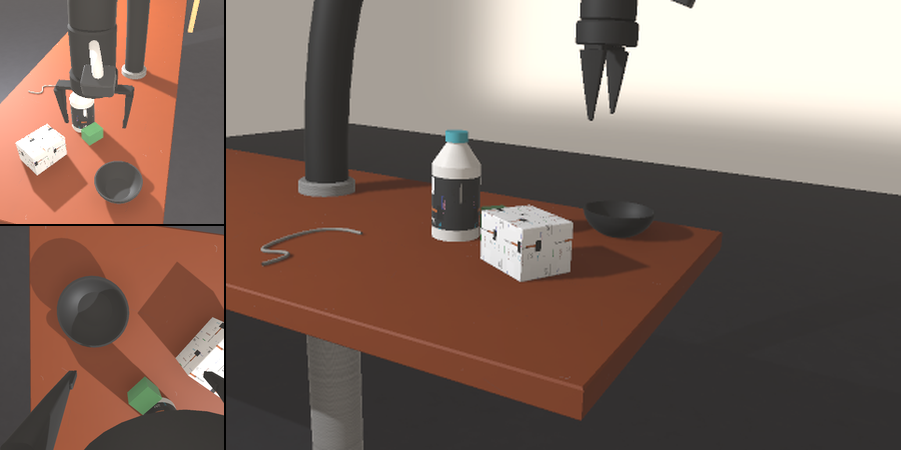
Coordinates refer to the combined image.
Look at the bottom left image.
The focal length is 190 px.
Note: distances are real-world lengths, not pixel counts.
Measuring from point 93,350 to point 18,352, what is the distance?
2.769 ft

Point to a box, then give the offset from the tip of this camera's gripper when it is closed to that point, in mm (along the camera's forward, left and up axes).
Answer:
(219, 354), offset (112, -127, 7)

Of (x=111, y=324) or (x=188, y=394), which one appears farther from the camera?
(x=188, y=394)

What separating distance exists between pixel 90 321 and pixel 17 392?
1.01 m

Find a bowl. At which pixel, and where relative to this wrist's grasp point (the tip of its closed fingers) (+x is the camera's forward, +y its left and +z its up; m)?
(93, 311), offset (0.151, 0.053, 0.072)

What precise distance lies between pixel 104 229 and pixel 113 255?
0.118 ft

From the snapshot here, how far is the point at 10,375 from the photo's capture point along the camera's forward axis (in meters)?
1.08

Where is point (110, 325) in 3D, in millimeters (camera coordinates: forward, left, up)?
(314, 2, 21)

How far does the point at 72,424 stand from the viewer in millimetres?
390

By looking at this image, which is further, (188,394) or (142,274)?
(188,394)

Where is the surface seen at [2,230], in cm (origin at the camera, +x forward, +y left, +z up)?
(85.2, 48.3, 47.5)

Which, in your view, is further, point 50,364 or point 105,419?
point 105,419

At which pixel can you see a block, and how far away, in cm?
(143, 396), 32.7 cm

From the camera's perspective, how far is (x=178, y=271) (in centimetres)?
29.6

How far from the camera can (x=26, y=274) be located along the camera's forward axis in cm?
91.1

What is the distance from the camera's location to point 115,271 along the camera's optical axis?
11.68 inches

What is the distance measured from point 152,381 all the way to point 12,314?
2.841 ft

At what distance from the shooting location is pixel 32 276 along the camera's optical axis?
0.982ft

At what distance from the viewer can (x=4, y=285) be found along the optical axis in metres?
0.93

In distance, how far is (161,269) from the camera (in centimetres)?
29.5
